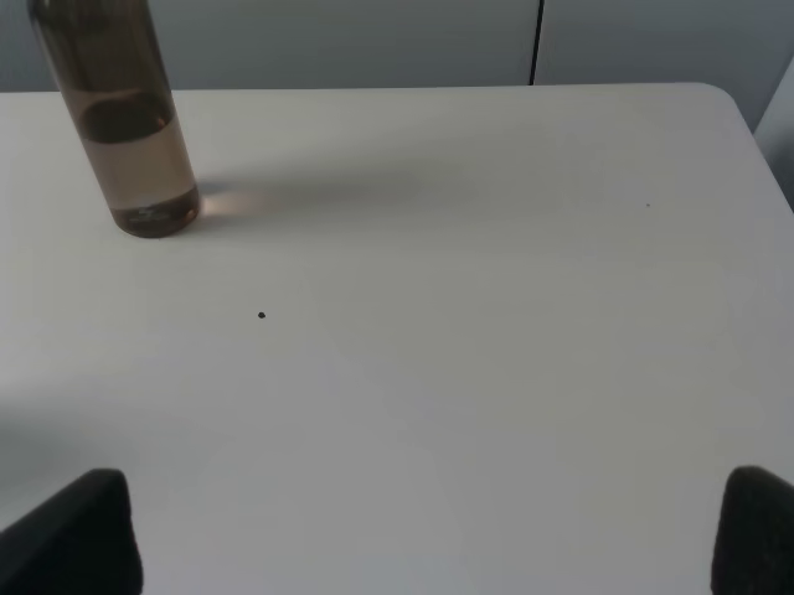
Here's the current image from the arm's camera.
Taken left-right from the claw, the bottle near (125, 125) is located 16 cm left.
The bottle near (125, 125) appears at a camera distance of 48 cm.
